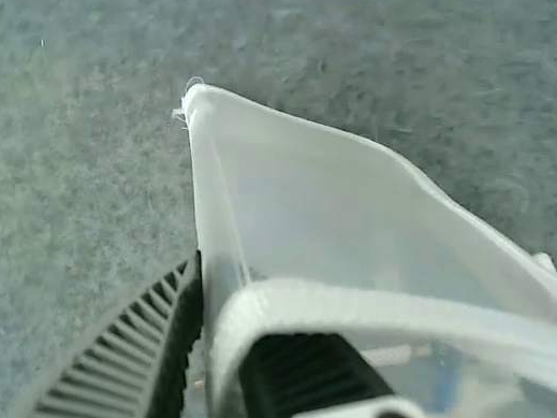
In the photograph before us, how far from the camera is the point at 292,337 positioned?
0.329 feet

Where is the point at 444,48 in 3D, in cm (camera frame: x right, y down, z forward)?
(11.6, -11.2, 34.7)

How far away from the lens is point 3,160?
0.309 metres

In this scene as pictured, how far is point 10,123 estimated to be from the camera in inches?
12.37

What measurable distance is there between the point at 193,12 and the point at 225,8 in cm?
2.3

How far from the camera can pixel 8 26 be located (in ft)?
1.075

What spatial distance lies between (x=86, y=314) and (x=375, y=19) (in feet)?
0.910

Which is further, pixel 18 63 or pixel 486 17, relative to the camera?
pixel 486 17

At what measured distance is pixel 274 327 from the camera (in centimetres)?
9.8

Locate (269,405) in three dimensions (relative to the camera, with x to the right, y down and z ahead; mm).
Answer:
(-2, 34, 84)

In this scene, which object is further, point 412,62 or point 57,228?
point 412,62

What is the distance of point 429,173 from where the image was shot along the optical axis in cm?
32.8

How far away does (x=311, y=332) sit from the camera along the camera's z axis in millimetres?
100

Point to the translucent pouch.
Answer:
(341, 196)

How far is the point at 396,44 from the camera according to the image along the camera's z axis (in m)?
0.345

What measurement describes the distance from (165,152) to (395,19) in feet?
0.611

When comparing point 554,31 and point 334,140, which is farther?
point 554,31
